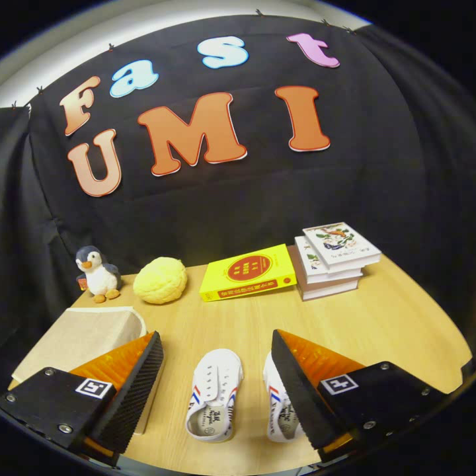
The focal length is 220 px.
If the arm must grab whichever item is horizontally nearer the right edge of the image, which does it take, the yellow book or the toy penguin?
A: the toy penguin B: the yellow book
B
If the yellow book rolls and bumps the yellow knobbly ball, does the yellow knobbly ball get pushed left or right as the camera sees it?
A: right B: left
B
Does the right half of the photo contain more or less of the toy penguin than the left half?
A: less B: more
A
